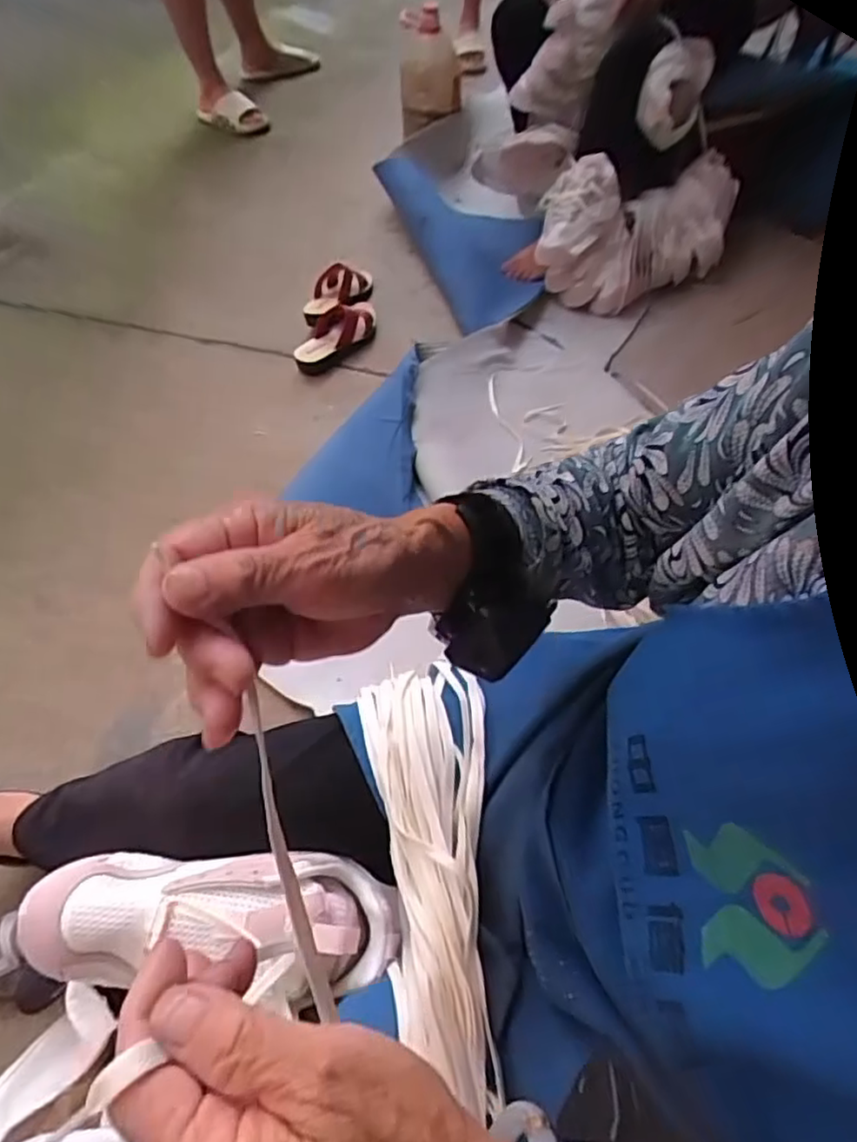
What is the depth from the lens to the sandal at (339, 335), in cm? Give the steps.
Edge pixels: (295, 363), (374, 309)
Real size across the view ≈ 19.6 cm
Size in the image = √((374 - 295)² + (363 - 309)²) = 96 px
Focal length ≈ 650 px
Distance from the camera = focal length · real size / size in the image = 650 · 19.6 / 96 = 132.7 cm
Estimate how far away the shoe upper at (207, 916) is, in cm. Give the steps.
Edge pixels: (16, 930), (401, 925)
Real size across the view ≈ 25.7 cm
Size in the image = √((401 - 16)² + (930 - 925)²) = 385 px
Distance from the camera = focal length · real size / size in the image = 650 · 25.7 / 385 = 43.4 cm
